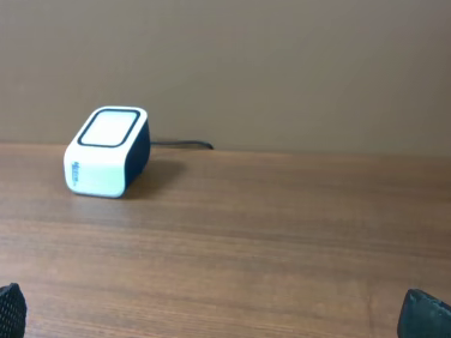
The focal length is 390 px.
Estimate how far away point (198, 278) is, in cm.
36.9
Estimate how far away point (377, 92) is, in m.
0.558
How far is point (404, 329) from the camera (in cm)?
9.2
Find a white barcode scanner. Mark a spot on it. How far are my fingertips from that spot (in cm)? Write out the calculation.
Where the fingertips would meet: pixel (211, 306), depth ≈ 9.5 cm
White barcode scanner: pixel (108, 151), depth ≈ 49.9 cm
Ahead = object depth − fingertip depth = 49.9 − 9.5 = 40.4 cm
Right of the fingertips ≈ -13.3 cm
Down from the fingertips ≈ -5.1 cm
Straight-line distance = √(ahead² + right² + down²) = √(40.4² + (-13.3)² + (-5.1)²) = 42.8 cm
